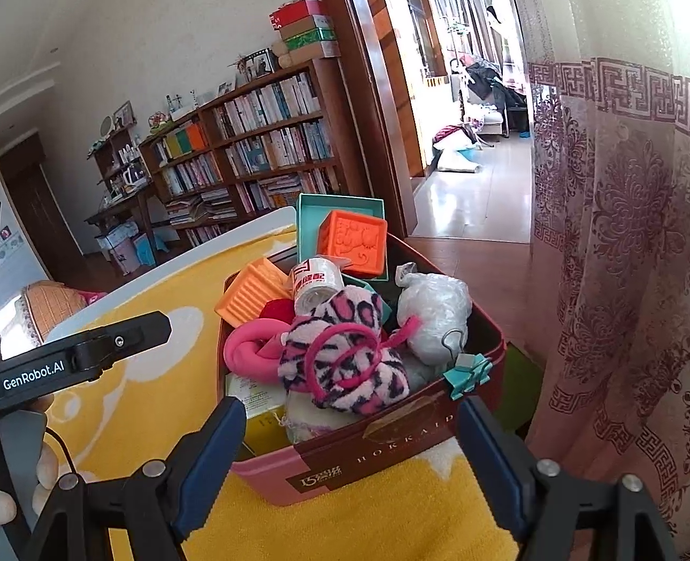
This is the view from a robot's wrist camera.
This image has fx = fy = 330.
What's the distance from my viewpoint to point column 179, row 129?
1.88 m.

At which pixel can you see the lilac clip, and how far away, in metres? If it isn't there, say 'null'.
null

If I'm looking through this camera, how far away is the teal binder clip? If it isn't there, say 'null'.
0.16 m.

